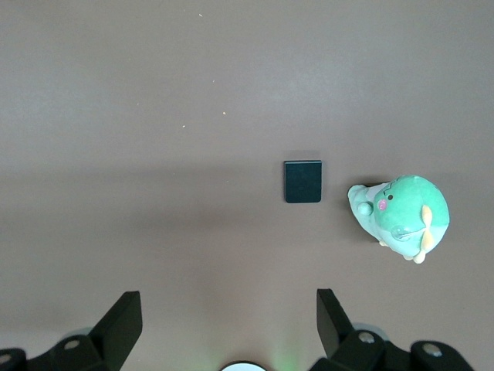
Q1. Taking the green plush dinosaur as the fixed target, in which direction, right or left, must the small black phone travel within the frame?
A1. Right.

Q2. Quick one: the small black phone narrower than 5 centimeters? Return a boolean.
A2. False

